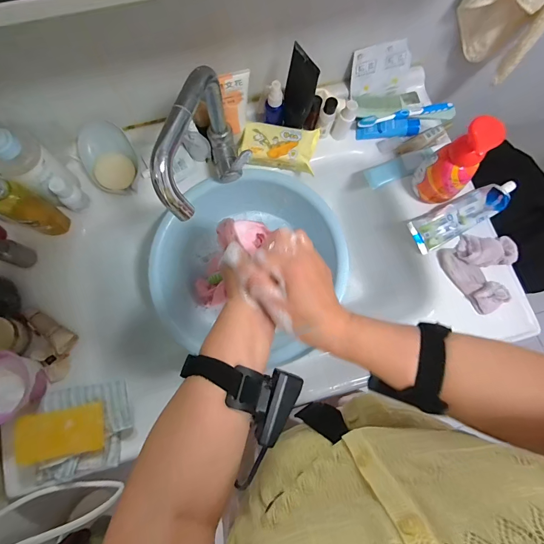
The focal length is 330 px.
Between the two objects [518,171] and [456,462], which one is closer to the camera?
[456,462]

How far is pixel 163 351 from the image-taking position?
61.2cm

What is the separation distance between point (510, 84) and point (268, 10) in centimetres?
146.8

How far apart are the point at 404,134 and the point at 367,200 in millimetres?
128

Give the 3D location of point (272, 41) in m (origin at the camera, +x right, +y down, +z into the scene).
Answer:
(0.000, -0.359, 0.493)

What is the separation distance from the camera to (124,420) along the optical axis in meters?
0.463

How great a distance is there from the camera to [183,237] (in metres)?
0.588

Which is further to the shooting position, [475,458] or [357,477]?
[357,477]

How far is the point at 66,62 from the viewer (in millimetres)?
551

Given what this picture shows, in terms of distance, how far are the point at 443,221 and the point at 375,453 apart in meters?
0.389

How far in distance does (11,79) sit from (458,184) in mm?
718

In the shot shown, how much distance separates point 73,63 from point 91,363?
51.8 cm

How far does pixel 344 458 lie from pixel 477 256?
1.250 feet

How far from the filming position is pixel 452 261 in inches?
21.18

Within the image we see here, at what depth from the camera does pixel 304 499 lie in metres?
0.293

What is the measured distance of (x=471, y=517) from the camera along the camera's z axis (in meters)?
0.197

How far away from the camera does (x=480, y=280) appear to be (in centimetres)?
52.7

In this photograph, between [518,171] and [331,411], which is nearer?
[331,411]

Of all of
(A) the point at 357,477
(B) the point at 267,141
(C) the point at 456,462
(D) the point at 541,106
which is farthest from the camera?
(D) the point at 541,106

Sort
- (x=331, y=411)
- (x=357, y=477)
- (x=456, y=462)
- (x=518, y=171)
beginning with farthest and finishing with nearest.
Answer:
(x=518, y=171) → (x=331, y=411) → (x=357, y=477) → (x=456, y=462)

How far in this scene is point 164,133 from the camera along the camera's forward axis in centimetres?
33.2

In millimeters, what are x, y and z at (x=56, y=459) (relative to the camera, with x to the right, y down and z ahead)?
(-279, 240, 432)

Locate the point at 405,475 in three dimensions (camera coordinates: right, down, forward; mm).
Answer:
(95, 144, 248)
